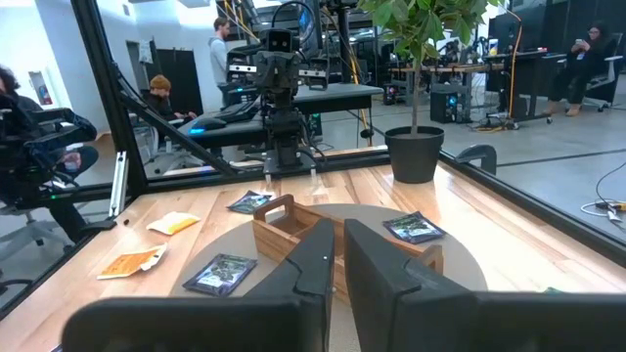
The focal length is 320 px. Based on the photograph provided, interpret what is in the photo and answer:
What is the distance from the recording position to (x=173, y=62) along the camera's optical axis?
4.084 m

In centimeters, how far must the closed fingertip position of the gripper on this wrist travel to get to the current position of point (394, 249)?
3.1

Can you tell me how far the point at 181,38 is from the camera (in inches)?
162.73

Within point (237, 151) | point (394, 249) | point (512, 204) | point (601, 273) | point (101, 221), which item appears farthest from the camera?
point (237, 151)

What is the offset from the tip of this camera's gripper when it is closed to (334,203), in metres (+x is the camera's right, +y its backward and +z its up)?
(0.034, -0.485, -0.030)

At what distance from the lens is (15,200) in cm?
72.6

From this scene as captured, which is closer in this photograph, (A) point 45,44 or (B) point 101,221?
(B) point 101,221

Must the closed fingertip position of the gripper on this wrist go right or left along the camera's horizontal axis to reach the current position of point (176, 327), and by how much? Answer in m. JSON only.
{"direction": "left", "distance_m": 0.025}

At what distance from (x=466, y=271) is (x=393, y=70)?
5138mm

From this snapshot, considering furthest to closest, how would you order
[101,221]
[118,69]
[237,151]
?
[237,151] > [118,69] > [101,221]

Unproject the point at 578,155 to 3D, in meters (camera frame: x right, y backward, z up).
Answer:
(2.538, -2.966, 0.209)

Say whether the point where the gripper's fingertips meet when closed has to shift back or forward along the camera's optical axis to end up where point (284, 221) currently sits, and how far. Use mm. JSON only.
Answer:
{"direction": "forward", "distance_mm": 349}

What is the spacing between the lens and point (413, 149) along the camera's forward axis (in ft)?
2.004

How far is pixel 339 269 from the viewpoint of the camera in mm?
344

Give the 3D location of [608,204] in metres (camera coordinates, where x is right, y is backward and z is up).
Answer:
(1.995, -2.096, -0.179)

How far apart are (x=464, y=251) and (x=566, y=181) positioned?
2.797 metres

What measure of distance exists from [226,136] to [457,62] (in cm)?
434.7

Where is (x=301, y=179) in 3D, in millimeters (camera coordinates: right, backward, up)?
(-20, -734, -3)

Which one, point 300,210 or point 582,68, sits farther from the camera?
point 582,68

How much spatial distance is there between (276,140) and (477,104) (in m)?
4.826

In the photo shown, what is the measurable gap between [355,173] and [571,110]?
498.0 cm

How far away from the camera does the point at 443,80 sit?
5.046 m

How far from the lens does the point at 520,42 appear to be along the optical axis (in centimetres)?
404.7

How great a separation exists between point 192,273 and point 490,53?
4864 millimetres

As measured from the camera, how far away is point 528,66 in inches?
154.05

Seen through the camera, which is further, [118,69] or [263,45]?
[118,69]

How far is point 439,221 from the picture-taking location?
0.492 meters
